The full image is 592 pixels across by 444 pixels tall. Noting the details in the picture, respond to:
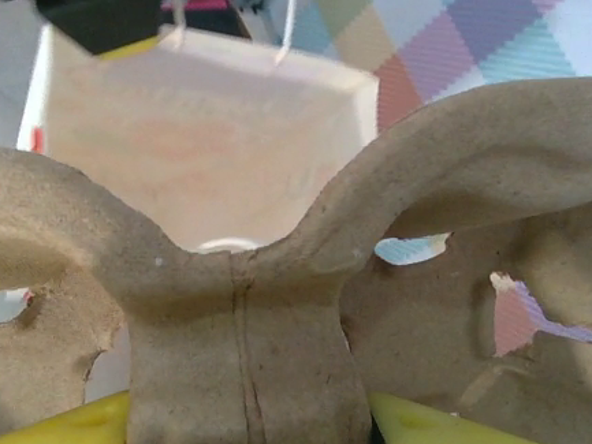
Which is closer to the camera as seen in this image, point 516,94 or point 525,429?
point 516,94

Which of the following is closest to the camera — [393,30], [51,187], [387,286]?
[51,187]

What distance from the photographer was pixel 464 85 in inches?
27.53

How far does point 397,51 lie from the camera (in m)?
0.763

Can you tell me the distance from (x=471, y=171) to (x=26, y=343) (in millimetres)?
86

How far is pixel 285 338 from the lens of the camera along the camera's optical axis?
7.6cm

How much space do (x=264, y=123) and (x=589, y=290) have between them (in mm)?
306

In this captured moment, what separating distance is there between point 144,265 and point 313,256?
0.023 meters

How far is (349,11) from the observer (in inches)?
31.99

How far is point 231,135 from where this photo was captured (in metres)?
0.406

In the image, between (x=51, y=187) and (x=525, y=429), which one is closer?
(x=51, y=187)

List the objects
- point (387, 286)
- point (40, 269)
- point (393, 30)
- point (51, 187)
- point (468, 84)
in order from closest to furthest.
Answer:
point (51, 187), point (40, 269), point (387, 286), point (468, 84), point (393, 30)

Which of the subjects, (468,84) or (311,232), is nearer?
(311,232)

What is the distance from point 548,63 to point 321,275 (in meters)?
0.642

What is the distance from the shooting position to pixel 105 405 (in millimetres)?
82

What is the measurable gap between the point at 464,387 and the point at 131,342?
8.4 centimetres

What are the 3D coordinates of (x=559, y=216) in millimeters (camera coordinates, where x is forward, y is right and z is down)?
(120, 56, -1)

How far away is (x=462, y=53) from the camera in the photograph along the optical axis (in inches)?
27.36

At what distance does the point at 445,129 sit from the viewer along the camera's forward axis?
0.077 metres

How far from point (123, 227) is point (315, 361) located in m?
0.032

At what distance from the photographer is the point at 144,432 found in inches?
2.79

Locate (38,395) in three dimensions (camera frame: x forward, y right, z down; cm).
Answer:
(10.2, -5.1, 3.5)

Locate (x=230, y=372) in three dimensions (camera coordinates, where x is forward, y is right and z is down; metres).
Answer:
(0.073, -0.009, 0.020)
